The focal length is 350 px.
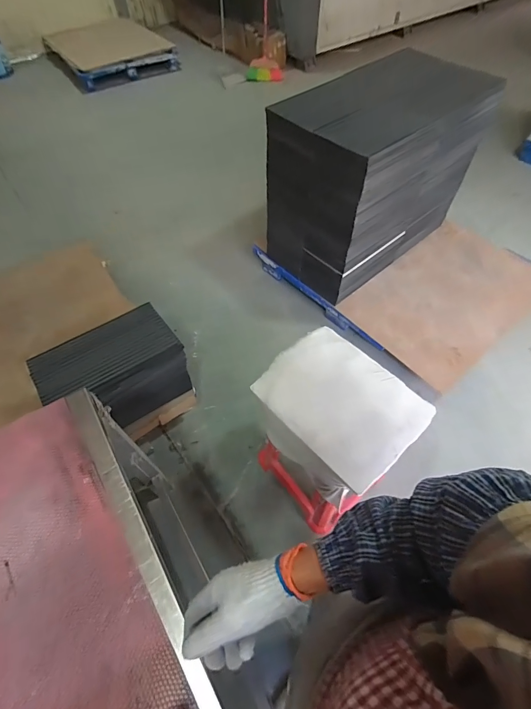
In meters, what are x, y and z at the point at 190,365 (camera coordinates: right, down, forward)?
(-0.357, 0.051, 1.686)

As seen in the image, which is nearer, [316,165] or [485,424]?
[316,165]

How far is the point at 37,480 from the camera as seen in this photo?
0.65 meters

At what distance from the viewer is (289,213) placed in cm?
153.0

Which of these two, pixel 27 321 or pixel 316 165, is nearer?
pixel 316 165

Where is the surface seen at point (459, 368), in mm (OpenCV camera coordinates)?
(860, 64, 1576)

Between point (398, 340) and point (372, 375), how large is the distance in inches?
31.20

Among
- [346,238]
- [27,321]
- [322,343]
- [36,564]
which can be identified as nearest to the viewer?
[36,564]

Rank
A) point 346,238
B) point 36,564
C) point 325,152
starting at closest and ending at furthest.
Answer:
point 36,564 → point 325,152 → point 346,238

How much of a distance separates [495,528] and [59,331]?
1.69m

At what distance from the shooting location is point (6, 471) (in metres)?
0.66

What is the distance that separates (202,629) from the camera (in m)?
0.38

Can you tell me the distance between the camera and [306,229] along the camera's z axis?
1.52 m

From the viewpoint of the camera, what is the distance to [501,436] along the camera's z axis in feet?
5.41

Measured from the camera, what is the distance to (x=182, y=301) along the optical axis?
1921mm

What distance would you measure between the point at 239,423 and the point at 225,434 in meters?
0.07

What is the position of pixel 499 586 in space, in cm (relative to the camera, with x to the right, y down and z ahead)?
(12.9, 12.8, 19.6)

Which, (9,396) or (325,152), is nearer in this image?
(325,152)

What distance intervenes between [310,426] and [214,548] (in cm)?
72.3

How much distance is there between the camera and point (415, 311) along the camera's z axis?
1.69 metres

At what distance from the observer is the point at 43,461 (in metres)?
0.67

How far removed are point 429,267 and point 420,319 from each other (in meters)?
0.27

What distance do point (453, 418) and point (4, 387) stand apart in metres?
1.98
